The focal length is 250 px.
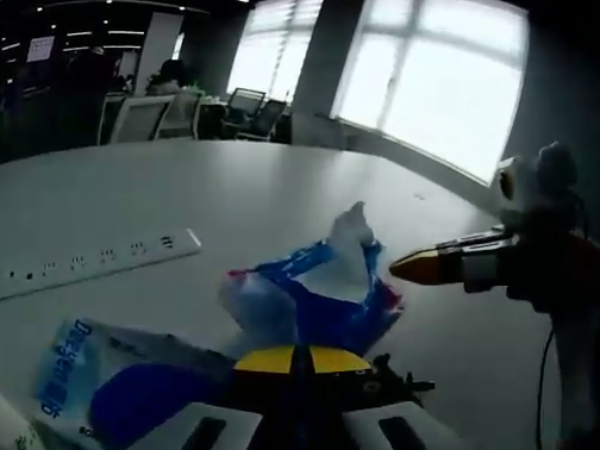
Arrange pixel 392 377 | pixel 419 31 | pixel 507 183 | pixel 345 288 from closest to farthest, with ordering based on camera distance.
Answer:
1. pixel 345 288
2. pixel 507 183
3. pixel 392 377
4. pixel 419 31

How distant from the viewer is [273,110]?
2538 mm

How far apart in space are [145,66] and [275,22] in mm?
2637

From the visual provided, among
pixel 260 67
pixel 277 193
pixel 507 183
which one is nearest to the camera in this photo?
pixel 507 183

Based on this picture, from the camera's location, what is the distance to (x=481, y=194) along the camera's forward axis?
1602 mm

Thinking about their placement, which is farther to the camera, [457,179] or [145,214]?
[457,179]

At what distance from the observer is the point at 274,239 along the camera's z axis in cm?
36.3

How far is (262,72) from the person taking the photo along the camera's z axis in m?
3.31

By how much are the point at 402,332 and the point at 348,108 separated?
268.7cm

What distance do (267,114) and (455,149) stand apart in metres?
1.93

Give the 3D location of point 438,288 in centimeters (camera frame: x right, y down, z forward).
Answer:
(21.6, 10.0, 34.4)

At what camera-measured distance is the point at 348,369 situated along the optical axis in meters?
0.08

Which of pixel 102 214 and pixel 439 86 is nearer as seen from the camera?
pixel 102 214

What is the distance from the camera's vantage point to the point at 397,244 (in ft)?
1.44

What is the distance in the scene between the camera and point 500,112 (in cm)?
135.4

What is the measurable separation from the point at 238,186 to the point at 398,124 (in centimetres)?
210.8

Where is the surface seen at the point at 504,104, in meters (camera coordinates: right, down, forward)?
(1.575, -0.955, 1.308)

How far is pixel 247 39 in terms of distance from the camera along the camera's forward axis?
340.8 centimetres

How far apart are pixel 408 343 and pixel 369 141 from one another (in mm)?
2385

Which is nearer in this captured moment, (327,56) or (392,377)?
(392,377)

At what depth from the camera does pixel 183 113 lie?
2075mm

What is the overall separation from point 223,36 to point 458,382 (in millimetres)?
5268

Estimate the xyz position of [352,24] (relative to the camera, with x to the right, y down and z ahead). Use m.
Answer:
(0.556, -2.234, 2.104)
